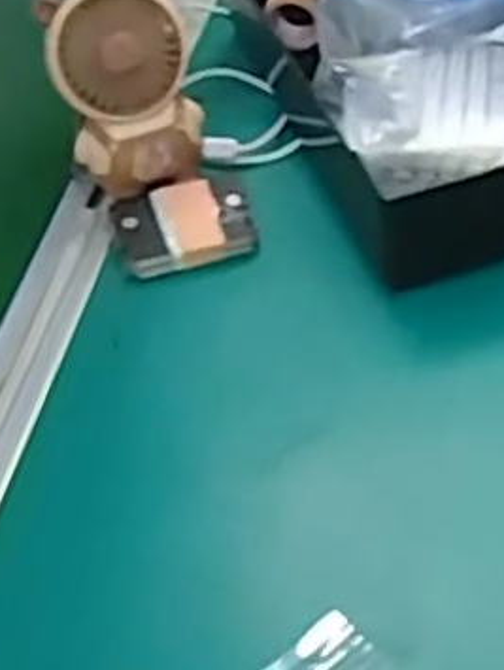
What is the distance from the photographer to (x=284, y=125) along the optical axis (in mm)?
628

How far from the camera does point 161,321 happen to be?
21.57 inches

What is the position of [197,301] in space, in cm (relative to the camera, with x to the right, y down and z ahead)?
(-2.6, -1.6, 55.8)

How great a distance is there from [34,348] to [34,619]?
0.147m

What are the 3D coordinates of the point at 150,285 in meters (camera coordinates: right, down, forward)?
(-0.048, -0.023, 0.563)

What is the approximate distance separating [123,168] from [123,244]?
38 millimetres

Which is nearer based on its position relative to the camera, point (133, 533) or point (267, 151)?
point (133, 533)

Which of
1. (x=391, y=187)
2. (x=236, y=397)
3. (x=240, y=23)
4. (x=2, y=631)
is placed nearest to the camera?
(x=2, y=631)

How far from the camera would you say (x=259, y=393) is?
1.721ft

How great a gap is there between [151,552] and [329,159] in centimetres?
22.8

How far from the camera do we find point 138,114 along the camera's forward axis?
0.580 meters

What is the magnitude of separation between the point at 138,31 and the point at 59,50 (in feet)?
0.128

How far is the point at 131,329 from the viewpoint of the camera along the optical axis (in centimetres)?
54.7

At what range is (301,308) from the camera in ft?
1.803

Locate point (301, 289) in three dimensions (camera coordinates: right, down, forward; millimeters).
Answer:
(23, -21, 556)

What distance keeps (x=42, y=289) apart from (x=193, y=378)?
113 millimetres

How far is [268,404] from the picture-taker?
1.707 ft

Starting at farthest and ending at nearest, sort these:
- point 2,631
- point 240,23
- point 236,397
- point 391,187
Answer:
1. point 240,23
2. point 391,187
3. point 236,397
4. point 2,631

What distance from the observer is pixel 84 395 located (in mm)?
526

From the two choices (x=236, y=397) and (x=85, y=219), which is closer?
(x=236, y=397)

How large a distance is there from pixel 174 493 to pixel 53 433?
0.195ft

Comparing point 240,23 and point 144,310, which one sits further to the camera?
point 240,23

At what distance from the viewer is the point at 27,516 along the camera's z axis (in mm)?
491
